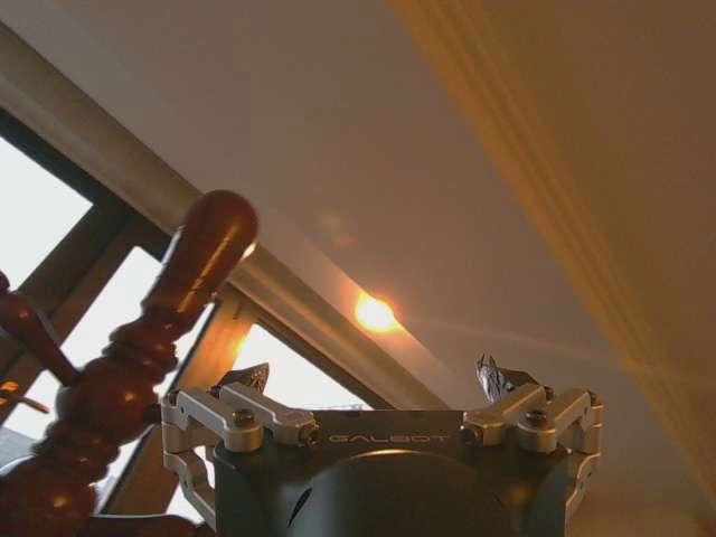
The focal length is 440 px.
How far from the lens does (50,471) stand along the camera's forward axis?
0.34m

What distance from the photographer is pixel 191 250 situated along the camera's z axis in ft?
1.51

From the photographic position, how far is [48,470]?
0.34 metres

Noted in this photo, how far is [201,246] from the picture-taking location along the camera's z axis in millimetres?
466

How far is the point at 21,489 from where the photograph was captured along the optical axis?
0.32 meters

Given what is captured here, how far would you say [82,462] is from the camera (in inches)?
13.72

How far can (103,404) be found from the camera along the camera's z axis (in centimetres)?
36.2

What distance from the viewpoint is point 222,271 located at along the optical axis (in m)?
0.47

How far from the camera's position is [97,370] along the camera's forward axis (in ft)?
1.24
